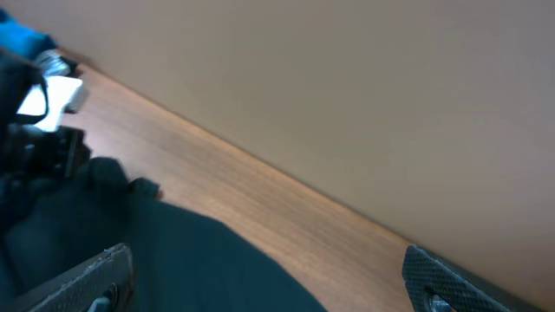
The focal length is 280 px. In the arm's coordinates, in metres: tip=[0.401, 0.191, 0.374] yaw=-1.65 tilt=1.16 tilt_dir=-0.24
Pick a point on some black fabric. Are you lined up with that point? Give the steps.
Black fabric: at (205, 272)
Where the gripper would land, going straight down: below the picture
Gap right in the picture ≈ 0.018 m
Gap up in the picture ≈ 0.111 m
Picture right, in the arm's axes = (cos(yaw), sin(yaw)) = (cos(-1.65), sin(-1.65)) = (-0.079, -0.997)
Picture up, in the arm's axes = (-sin(yaw), cos(yaw)) = (0.997, -0.079)
Move = gap right × picture right + gap up × picture up = 0.018 × (-0.079, -0.997) + 0.111 × (0.997, -0.079) = (0.109, -0.027) m
Target = tip + move = (0.401, 0.191) + (0.109, -0.027) = (0.510, 0.164) m
Length of the move = √(0.109² + (-0.027)²) = 0.112 m
Lined up (within 0.02 m)? 0.112 ≥ 0.02, so no
